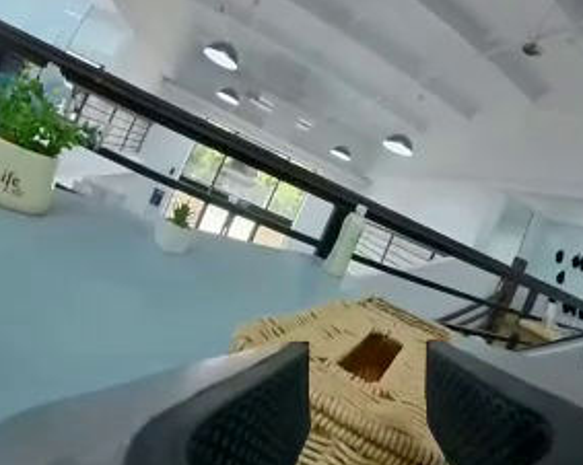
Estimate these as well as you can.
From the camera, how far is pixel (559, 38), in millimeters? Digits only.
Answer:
2085
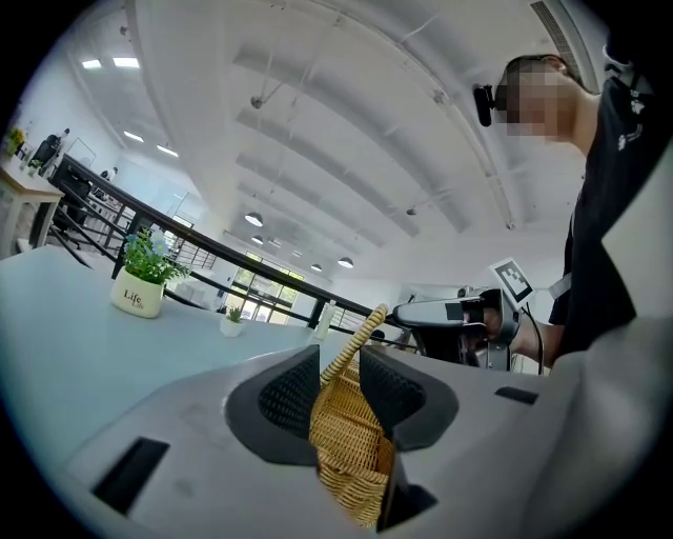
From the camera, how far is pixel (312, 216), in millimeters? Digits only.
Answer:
5312
